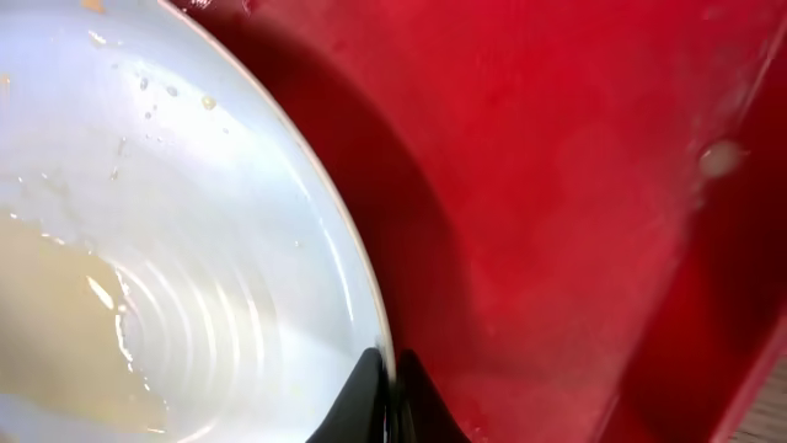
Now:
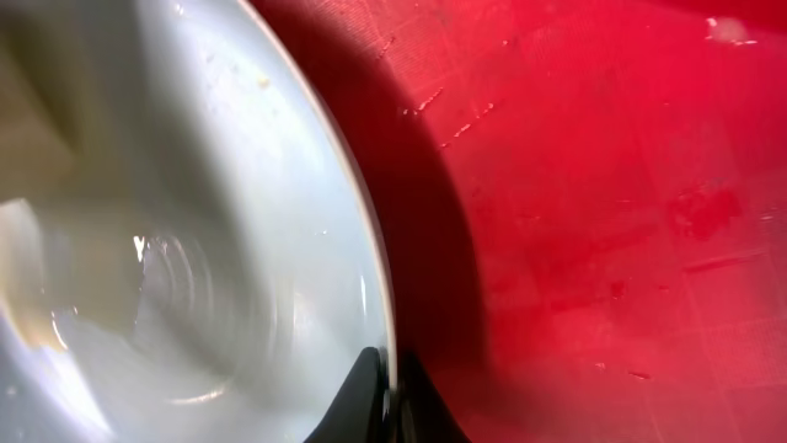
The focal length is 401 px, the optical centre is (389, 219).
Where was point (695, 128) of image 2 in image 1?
out of view
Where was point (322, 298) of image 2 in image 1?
[49, 88]
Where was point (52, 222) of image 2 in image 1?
out of view
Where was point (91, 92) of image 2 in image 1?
out of view
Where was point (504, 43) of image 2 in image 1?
out of view
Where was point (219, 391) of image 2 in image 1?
out of view
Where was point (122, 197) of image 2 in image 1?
out of view
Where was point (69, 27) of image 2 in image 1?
out of view
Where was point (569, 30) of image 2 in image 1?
out of view
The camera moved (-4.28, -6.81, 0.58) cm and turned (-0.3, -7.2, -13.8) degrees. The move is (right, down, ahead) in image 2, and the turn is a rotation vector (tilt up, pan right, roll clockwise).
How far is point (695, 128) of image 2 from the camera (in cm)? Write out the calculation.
In image 1: out of view, so can't triangulate
Depth by eye ≈ 6.7 cm
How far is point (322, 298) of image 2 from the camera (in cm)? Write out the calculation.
In image 1: (49, 88)
Lens distortion: small
Corrected for the turn = (49, 88) rotated by (0.3, 7.2, 13.8) degrees = (163, 32)
Shift in y = 32 − 298 = -266 px
Pixels from centre = 32 − 219 = -187 px
Depth = (focal length × move down − pixels from centre × move ahead) ÷ shift = (401 × (-6.81) − (-187) × 0.58) ÷ (-266) = (-2730.81 − (-108.46)) ÷ (-266) = -2622.35 ÷ (-266) = 9.9 cm
